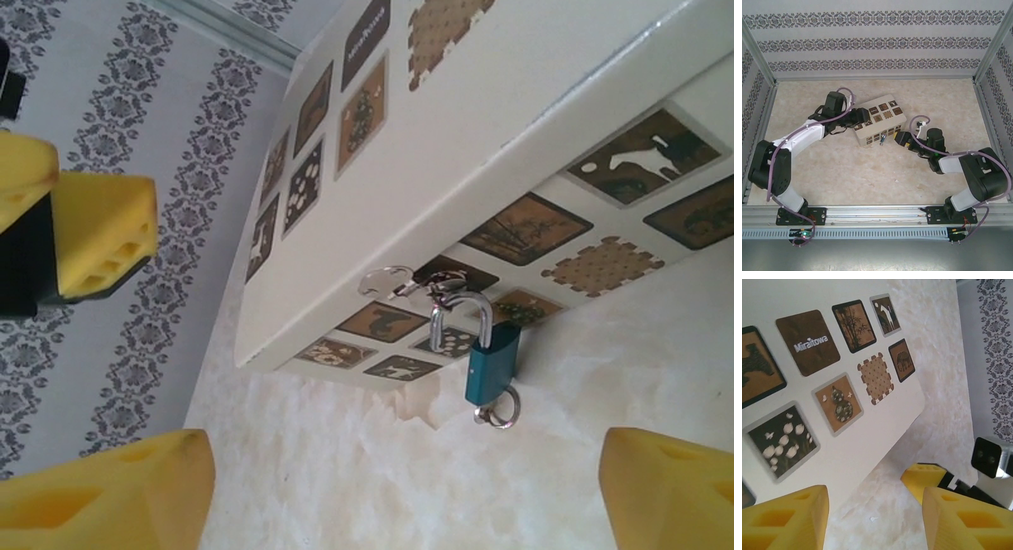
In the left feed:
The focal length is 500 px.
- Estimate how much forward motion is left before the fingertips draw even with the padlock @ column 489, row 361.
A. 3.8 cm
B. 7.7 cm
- B
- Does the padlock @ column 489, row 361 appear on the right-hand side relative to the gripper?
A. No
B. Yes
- B
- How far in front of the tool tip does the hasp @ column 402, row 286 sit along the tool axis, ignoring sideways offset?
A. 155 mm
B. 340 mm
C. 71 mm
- C
